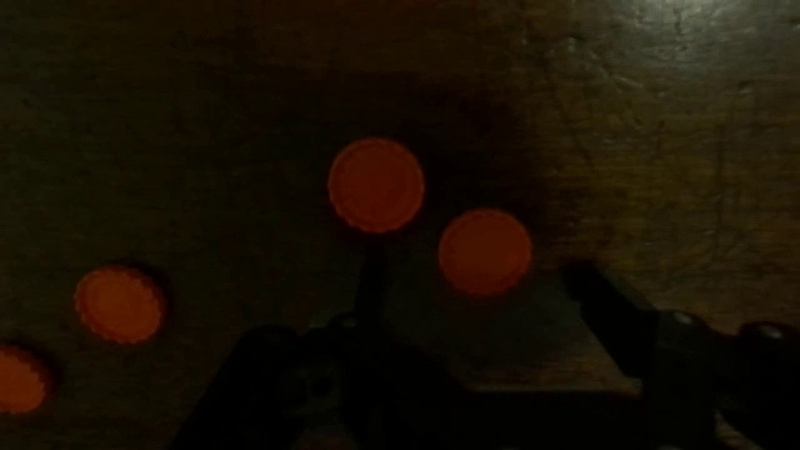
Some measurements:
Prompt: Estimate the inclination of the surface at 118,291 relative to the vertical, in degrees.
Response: 88

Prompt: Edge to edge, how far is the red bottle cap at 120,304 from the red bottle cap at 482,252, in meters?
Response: 0.103

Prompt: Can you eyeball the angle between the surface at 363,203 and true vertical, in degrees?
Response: 86

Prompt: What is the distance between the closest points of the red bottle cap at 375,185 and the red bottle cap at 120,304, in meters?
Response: 0.076

